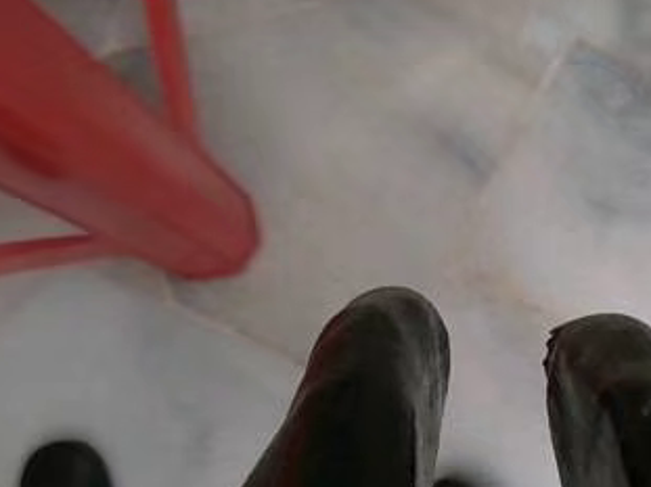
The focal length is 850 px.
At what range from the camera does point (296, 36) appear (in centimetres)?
71.3

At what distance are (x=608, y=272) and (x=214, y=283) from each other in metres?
0.312

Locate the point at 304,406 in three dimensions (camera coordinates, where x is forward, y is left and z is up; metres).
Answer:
(0.072, 0.002, -0.014)

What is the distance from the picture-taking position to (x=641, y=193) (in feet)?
2.143

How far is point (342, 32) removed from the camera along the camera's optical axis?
70.8 centimetres

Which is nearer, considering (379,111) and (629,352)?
(629,352)

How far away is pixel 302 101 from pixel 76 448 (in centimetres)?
32.4

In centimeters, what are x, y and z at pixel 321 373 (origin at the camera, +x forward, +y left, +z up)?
(7.7, 0.0, -1.2)

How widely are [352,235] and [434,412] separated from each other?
59.1cm

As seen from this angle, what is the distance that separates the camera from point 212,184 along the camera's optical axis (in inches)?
23.66

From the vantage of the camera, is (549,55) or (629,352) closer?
(629,352)

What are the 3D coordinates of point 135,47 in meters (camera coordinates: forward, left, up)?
(0.728, 0.152, 0.159)

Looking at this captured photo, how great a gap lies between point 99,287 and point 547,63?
401mm

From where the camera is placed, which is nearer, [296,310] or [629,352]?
[629,352]

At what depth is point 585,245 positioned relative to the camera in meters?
0.653

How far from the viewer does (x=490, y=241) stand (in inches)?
26.12

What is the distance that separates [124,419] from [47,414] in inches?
2.36

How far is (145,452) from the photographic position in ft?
2.189

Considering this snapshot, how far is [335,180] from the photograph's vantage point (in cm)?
68.8

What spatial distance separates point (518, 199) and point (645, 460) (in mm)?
620

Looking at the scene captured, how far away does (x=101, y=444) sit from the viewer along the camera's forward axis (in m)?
0.673
